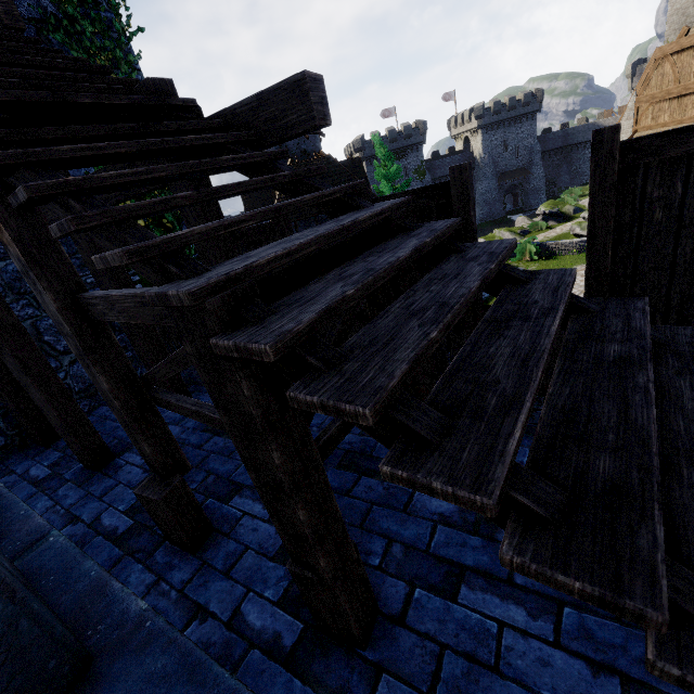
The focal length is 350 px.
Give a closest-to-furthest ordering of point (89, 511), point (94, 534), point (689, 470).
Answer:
point (689, 470)
point (94, 534)
point (89, 511)

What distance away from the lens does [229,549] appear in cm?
333

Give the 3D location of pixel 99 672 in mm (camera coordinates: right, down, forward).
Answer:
(-1190, 1564, 1666)

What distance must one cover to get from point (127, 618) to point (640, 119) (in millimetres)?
24270

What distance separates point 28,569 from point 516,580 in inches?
133

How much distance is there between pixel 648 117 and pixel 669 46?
2.57 metres

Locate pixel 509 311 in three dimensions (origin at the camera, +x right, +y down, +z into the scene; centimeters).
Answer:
(83, -18, 177)

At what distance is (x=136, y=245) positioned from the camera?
1.39 metres

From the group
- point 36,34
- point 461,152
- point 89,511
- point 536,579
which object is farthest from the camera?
point 461,152

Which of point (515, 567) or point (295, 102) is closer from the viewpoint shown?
point (515, 567)

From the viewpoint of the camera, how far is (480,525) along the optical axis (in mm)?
2957

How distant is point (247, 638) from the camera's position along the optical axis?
2.63 m

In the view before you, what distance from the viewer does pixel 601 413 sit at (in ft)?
4.19

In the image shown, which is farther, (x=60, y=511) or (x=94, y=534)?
(x=60, y=511)

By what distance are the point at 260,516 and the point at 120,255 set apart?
10.1 feet

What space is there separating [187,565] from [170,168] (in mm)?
3388

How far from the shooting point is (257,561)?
124 inches

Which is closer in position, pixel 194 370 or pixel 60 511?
pixel 60 511

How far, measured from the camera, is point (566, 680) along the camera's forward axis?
79.0 inches

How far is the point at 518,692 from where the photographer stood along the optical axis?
78.8 inches

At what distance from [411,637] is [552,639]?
884 millimetres

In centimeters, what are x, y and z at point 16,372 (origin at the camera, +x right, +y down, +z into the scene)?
(-421, 32, 442)

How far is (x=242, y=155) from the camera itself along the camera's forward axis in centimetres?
249
